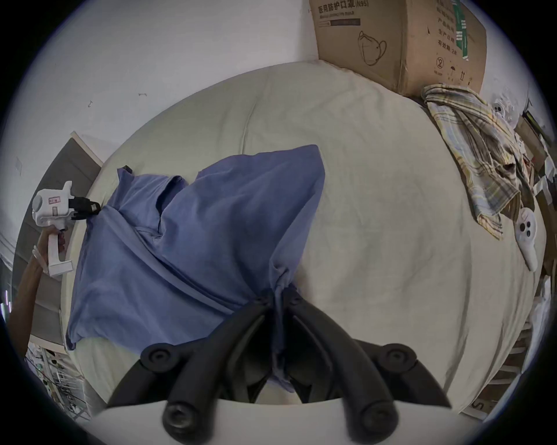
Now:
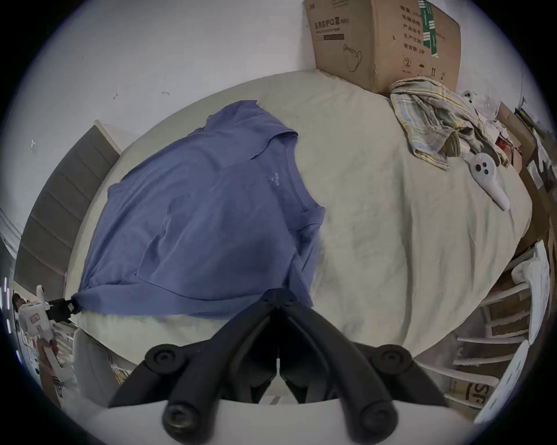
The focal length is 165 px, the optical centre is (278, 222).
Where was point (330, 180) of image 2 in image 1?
[387, 301]
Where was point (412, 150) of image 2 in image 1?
[475, 213]
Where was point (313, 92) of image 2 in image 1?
[328, 92]
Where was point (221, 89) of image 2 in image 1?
[207, 87]
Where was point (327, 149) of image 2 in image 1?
[378, 222]
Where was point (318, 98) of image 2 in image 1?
[338, 101]
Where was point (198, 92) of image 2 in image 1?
[180, 92]
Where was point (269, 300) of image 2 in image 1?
on the gripper
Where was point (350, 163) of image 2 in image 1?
[413, 256]
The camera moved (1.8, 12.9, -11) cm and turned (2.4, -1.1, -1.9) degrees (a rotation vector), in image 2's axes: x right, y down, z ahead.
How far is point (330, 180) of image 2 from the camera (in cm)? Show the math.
In image 1: (387, 301)
Lens distortion: too large to triangulate
Depth ≈ 21.2 cm
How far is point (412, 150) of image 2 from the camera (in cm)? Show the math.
In image 1: (475, 213)
Lens distortion: too large to triangulate
Depth ≈ 21.5 cm
